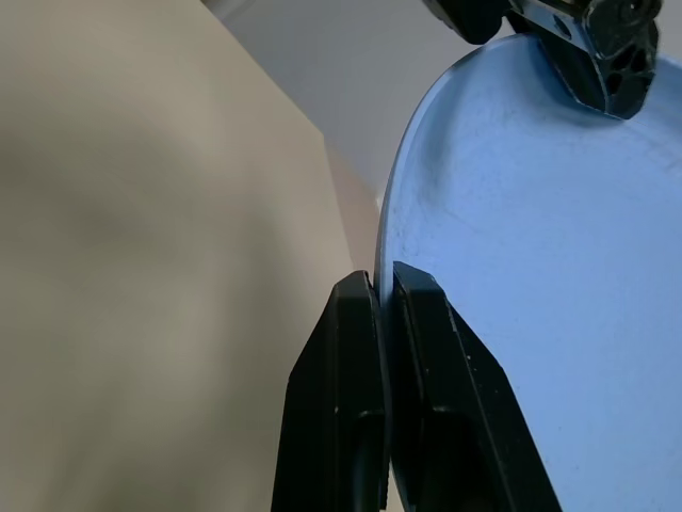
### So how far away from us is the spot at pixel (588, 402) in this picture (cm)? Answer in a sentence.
The range from the camera to the spot at pixel (588, 402) is 11.6cm.

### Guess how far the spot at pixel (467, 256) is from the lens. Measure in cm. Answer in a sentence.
In this image, the depth of the spot at pixel (467, 256) is roughly 11.7cm.

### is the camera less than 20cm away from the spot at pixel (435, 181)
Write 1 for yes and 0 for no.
1

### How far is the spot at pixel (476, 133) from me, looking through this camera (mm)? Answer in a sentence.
Seen from the camera, the spot at pixel (476, 133) lies at a depth of 125mm.

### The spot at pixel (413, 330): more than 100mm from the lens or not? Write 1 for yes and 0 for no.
0

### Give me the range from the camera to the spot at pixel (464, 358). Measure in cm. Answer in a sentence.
In camera coordinates, the spot at pixel (464, 358) has a depth of 6.7cm.

